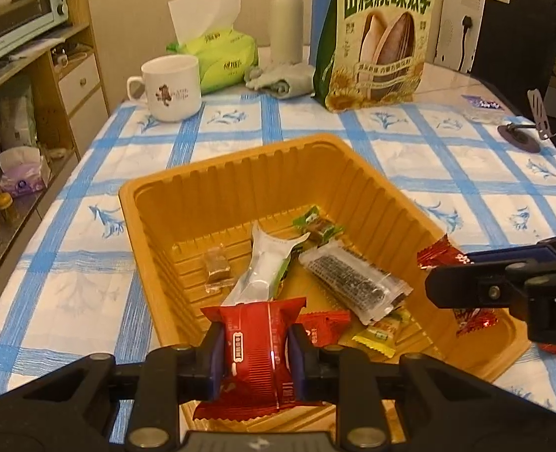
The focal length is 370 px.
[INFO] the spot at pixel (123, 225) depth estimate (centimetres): 35.5
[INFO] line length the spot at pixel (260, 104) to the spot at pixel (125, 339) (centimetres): 41.2
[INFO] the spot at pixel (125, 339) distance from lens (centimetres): 26.0
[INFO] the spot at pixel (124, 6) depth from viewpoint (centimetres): 102.9
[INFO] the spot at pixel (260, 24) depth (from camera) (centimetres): 110.0
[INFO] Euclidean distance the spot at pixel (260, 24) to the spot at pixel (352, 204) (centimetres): 100.6
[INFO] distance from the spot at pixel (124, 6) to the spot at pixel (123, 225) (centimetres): 107.2
